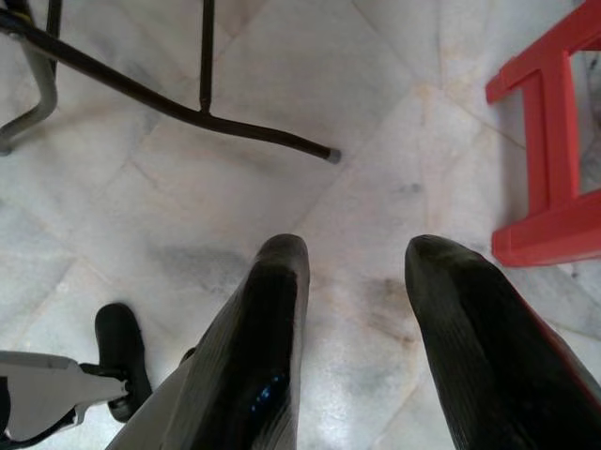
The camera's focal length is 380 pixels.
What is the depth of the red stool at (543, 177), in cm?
55.6
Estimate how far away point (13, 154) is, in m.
0.71
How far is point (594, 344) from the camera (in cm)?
62.5
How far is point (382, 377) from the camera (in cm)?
63.0
